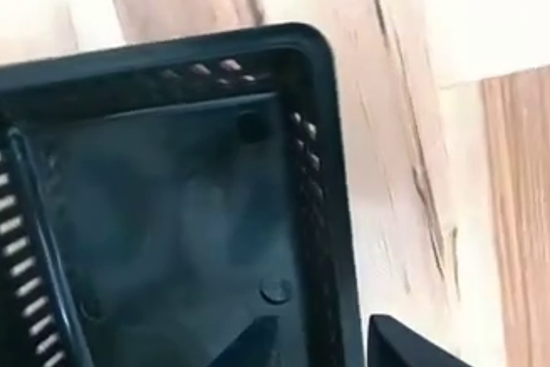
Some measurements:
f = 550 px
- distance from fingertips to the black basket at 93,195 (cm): 10.4
